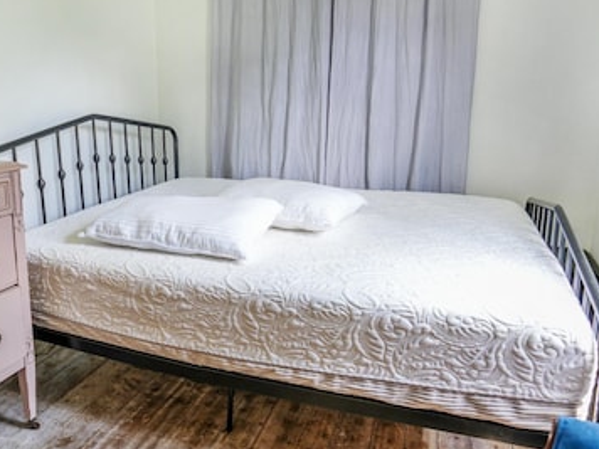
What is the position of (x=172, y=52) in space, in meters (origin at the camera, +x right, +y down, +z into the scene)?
(-0.85, -1.15, 3.03)

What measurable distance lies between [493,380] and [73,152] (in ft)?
7.02

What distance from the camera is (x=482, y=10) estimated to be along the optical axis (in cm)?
260

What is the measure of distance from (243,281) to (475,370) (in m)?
0.66

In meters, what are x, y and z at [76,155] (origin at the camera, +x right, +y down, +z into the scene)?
(-1.19, -0.37, 2.40)

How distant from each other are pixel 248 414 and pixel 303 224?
0.75m

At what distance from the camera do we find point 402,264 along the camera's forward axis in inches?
61.8

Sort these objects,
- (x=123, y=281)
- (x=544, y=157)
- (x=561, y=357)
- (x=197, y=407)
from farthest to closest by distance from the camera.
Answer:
(x=544, y=157) > (x=197, y=407) > (x=123, y=281) > (x=561, y=357)

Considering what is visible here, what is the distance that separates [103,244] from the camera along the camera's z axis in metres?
1.67

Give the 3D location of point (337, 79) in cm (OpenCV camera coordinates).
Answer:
(20, -83, 271)

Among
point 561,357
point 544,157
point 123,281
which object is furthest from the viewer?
point 544,157

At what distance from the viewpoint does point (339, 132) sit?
9.16ft

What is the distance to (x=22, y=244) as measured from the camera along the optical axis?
1.49 m

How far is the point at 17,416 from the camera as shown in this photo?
171 cm

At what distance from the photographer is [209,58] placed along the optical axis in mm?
2959

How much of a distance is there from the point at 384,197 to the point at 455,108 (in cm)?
65

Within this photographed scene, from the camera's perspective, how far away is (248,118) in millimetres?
2908

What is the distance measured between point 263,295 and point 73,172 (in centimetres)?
155

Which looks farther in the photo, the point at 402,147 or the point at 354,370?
the point at 402,147

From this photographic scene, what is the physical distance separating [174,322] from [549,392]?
1.02 m

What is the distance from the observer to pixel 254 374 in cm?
147

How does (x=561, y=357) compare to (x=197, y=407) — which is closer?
(x=561, y=357)
